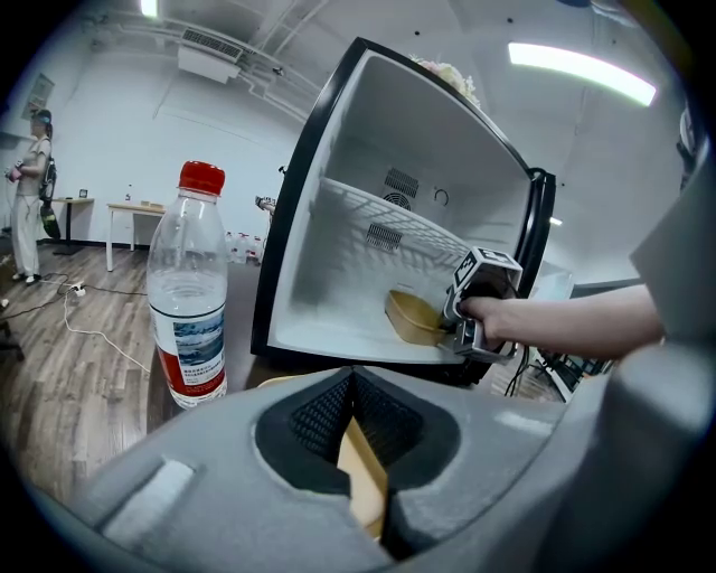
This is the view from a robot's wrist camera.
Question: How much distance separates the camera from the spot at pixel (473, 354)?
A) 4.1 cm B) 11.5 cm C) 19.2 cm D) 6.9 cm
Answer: C)

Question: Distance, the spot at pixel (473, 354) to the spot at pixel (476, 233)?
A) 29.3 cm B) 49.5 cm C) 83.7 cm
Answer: A)

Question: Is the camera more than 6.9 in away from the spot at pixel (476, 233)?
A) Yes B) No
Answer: A)

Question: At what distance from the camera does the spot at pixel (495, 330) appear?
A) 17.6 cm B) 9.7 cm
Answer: A)

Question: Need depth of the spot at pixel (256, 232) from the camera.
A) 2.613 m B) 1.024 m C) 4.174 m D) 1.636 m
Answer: A)

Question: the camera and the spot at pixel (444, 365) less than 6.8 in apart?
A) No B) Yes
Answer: A)

